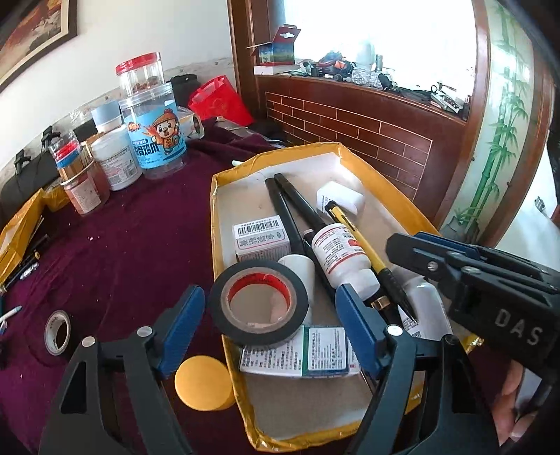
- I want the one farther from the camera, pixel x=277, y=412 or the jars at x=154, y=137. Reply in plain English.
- Seen from the camera, of pixel x=277, y=412 and the jars at x=154, y=137 the further one is the jars at x=154, y=137.
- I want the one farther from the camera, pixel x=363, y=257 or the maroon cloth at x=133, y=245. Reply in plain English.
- Seen from the camera, of pixel x=363, y=257 and the maroon cloth at x=133, y=245 the further one is the maroon cloth at x=133, y=245.
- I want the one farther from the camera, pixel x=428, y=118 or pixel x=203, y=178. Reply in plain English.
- Seen from the camera, of pixel x=428, y=118 and pixel x=203, y=178 the further one is pixel x=428, y=118.
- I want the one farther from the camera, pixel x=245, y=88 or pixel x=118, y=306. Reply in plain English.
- Seen from the camera, of pixel x=245, y=88 and pixel x=118, y=306 the further one is pixel x=245, y=88.
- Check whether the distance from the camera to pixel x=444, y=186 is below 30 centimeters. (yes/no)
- No.
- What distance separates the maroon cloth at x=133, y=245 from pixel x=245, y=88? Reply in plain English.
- In the real scene, the maroon cloth at x=133, y=245 and pixel x=245, y=88 are separated by 148.3 centimeters, point to point.
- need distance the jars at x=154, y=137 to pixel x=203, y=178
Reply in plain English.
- Taking depth into account, the jars at x=154, y=137 and pixel x=203, y=178 are 11.5 centimeters apart.
